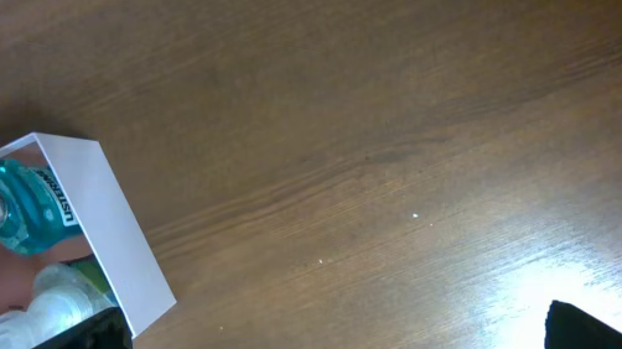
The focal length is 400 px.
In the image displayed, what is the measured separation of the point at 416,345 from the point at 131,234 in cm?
31.5

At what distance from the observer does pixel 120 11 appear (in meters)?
0.43

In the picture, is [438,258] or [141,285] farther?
[438,258]

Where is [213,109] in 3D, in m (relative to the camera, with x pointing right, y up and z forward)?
(-0.101, 0.068, 0.424)

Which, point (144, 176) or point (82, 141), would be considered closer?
point (82, 141)

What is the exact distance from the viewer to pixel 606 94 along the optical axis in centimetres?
40.3

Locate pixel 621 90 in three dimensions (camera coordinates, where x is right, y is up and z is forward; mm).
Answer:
(319, 86, 402)

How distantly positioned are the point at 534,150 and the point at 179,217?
1.236 feet

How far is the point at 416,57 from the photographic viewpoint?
41.3 centimetres

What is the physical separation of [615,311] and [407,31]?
0.36 m

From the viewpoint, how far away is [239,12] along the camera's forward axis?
422 mm

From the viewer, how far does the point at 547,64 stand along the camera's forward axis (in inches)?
16.00

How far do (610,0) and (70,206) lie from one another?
0.55 metres

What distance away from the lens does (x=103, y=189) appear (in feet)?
1.30

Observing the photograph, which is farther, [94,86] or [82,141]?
[94,86]

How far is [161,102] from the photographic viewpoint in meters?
0.43

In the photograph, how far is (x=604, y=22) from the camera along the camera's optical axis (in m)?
0.40

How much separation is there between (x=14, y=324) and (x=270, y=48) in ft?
1.06

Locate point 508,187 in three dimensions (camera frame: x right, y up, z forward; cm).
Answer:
(20.4, -1.4, 40.8)

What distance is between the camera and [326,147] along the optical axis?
418 mm

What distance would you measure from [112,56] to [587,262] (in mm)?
543
